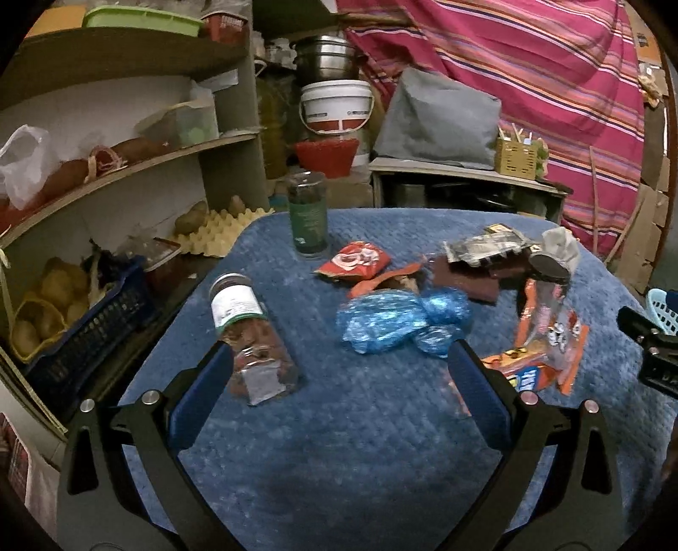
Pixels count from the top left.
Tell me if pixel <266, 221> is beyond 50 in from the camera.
no

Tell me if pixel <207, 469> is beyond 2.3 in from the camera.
yes

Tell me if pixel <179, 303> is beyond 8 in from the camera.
yes

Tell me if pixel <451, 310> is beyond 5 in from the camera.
yes

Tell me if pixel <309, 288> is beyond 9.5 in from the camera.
yes

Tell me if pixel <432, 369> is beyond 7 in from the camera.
yes

